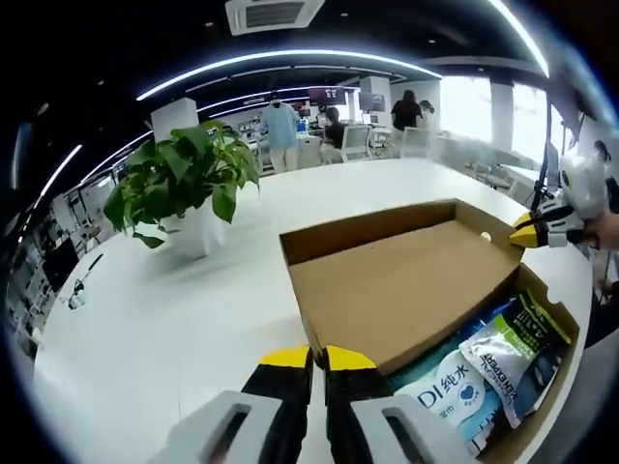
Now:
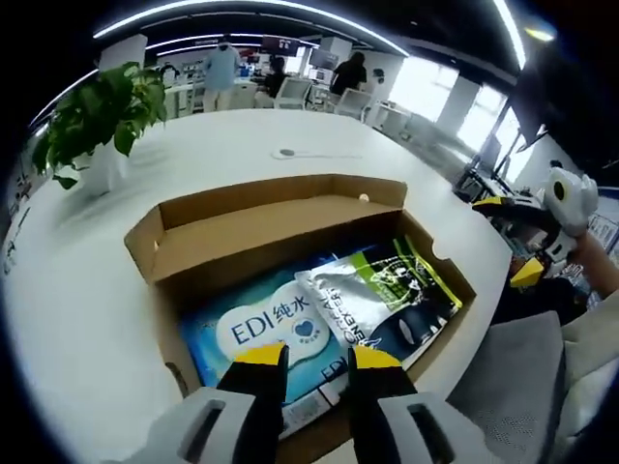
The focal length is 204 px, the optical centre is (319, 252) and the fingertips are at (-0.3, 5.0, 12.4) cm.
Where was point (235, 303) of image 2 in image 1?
[404, 380]
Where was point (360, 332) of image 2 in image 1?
[510, 386]
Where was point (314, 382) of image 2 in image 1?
[472, 435]
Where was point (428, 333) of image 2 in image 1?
[552, 373]
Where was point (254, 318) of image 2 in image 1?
[425, 392]
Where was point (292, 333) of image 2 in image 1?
[458, 399]
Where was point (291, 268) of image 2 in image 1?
[451, 340]
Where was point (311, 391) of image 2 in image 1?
[468, 442]
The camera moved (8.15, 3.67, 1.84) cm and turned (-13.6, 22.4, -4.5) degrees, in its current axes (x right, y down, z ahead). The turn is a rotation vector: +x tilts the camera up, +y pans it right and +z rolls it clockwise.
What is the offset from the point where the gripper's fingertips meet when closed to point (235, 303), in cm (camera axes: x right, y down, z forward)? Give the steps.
In image 1: (404, 380)
Lens distortion: too large to triangulate
Depth: about 17.4 cm
Right of the camera: about -7.8 cm
Down from the camera: about 4.7 cm
From the fingertips = (right, down, depth) - fingertips = (-7.8, 4.7, 17.4) - (-0.3, 5.0, 12.4) = (-7.5, -0.3, 5.0) cm
Between the fingers? no
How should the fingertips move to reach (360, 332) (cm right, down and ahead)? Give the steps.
In image 1: (510, 386)
Lens distortion: too large to triangulate
Depth: about 15.8 cm
Right of the camera: about 3.4 cm
Down from the camera: about 6.6 cm
From the fingertips = (right, down, depth) - fingertips = (3.4, 6.6, 15.8) - (-0.3, 5.0, 12.4) = (3.7, 1.6, 3.4) cm
Between the fingers? no
